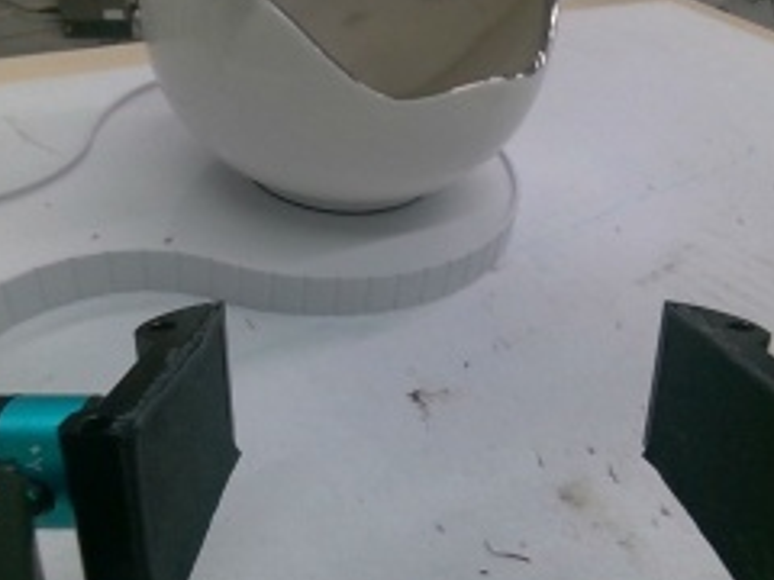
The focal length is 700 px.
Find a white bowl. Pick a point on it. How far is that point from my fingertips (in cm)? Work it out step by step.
Where the fingertips would meet: pixel (440, 391), depth ≈ 11.4 cm
White bowl: pixel (282, 53), depth ≈ 18.5 cm
Ahead = object depth - fingertip depth = 18.5 - 11.4 = 7.1 cm
Right of the fingertips ≈ -3.6 cm
Down from the fingertips ≈ -8.5 cm
Distance = √(ahead² + right² + down²) = √(7.1² + (-3.6)² + (-8.5)²) = 11.6 cm
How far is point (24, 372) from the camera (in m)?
0.194
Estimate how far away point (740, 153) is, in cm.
37.3
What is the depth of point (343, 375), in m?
0.210
